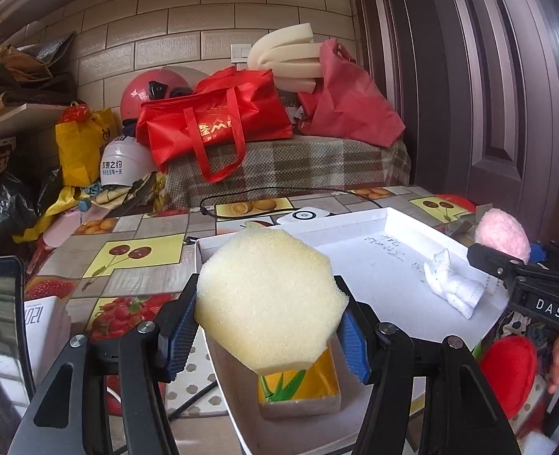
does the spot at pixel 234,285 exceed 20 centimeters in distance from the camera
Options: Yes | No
No

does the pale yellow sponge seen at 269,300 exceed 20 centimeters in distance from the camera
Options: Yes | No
No

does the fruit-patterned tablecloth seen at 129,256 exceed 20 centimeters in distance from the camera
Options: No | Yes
Yes

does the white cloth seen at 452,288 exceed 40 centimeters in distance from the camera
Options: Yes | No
No

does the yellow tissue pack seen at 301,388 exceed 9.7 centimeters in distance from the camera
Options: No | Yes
Yes

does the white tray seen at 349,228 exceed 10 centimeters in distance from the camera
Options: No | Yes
Yes

